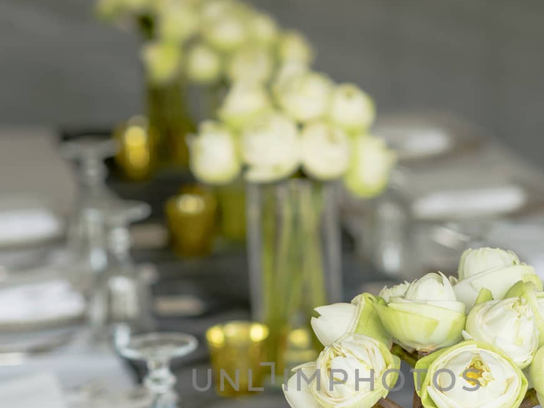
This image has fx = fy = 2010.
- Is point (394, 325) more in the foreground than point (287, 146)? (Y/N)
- Y
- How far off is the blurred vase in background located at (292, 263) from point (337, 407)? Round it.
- 0.9 m
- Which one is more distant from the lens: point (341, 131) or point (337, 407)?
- point (341, 131)
